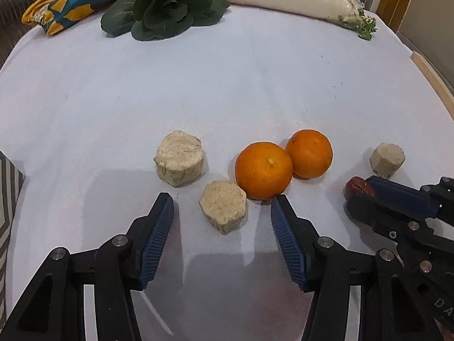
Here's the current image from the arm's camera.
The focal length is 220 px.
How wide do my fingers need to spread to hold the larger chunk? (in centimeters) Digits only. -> 3.0
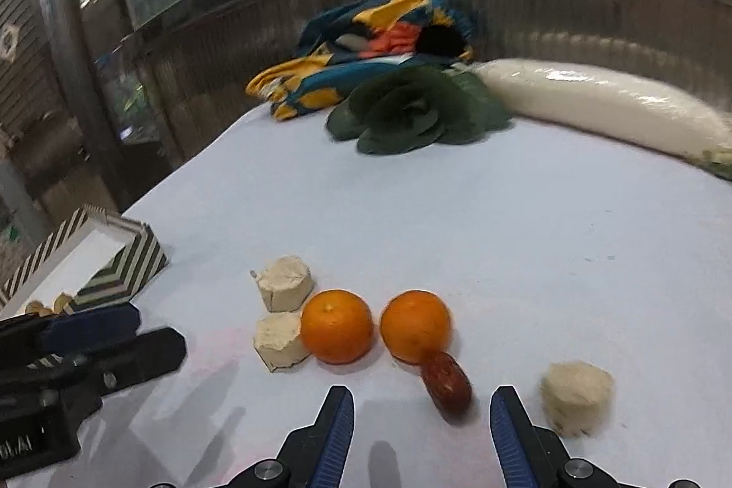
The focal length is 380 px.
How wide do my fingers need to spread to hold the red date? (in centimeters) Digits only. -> 1.6
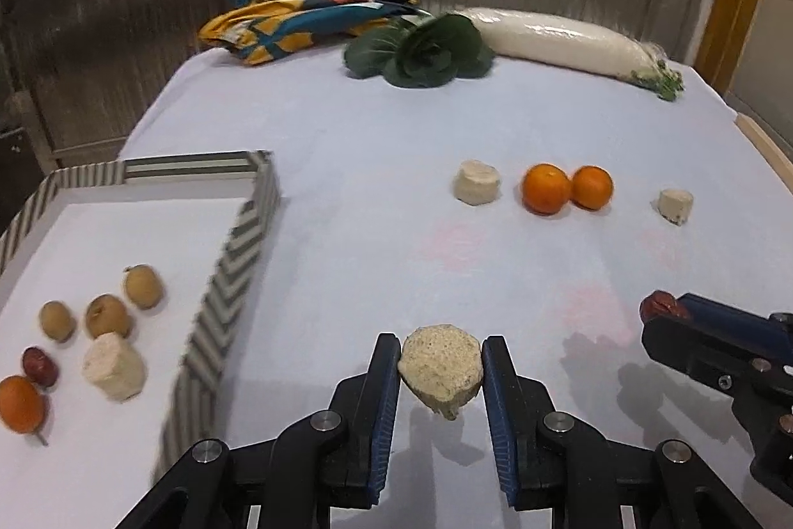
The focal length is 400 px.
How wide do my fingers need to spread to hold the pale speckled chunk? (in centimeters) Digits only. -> 2.7
